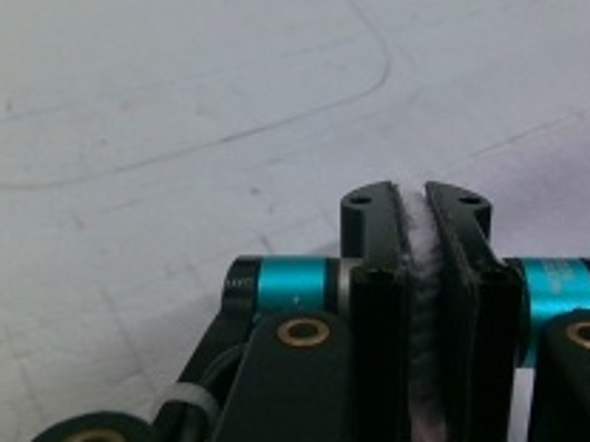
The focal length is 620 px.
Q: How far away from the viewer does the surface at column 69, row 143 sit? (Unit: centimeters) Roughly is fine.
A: 16 centimeters
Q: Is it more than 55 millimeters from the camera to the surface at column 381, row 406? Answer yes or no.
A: Yes
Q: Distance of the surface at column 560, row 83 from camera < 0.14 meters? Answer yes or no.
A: No
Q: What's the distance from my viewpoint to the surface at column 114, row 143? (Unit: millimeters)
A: 163 millimeters
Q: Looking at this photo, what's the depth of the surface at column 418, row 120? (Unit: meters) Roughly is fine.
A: 0.20 meters
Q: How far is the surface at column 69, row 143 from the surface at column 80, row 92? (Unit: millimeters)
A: 19 millimeters
